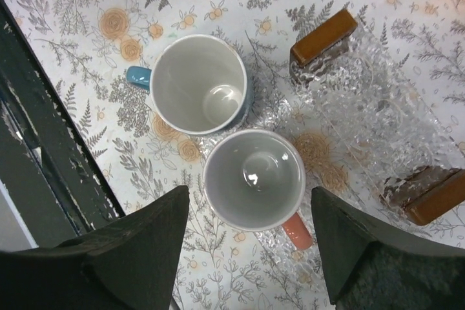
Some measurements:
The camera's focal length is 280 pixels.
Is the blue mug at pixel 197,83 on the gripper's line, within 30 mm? nope
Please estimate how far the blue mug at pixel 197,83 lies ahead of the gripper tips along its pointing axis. 16.7 cm
